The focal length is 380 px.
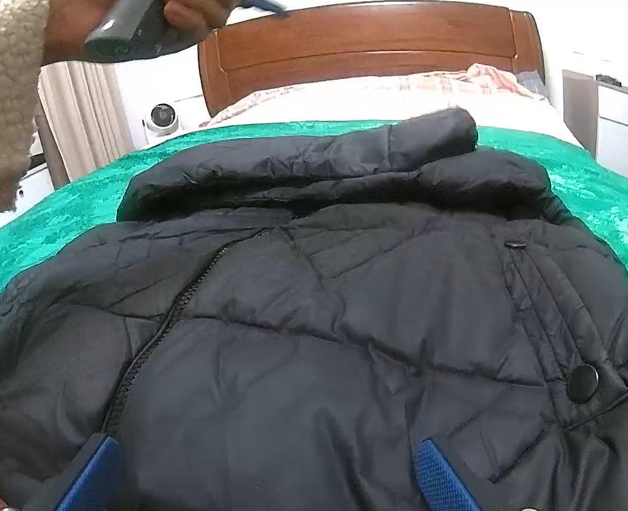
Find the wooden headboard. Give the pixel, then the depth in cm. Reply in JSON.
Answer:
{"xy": [371, 47], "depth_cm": 177.8}

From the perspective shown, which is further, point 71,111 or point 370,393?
point 71,111

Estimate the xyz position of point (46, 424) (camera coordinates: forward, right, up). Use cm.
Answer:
(14.0, -13.5, -8.0)

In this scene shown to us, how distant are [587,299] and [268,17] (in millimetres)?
2256

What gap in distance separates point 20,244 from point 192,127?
2.02 m

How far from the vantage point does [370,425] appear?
0.13 m

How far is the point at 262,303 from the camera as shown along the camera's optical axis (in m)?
0.19

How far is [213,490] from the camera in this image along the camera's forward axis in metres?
0.11

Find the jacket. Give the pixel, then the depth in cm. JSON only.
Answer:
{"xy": [310, 376], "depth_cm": 14.6}

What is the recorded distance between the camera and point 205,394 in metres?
0.14

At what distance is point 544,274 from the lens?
0.18 meters

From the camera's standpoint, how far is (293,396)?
0.14 metres

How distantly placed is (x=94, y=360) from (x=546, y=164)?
74.3cm

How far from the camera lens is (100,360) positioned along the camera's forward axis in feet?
0.55

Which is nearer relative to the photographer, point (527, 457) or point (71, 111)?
point (527, 457)

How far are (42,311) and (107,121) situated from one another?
2660mm

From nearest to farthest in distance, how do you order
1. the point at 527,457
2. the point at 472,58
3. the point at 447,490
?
the point at 447,490 < the point at 527,457 < the point at 472,58

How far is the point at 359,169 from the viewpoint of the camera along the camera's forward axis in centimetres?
36.4

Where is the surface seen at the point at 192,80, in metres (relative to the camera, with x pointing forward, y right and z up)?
(2.232, -0.752, 1.208)
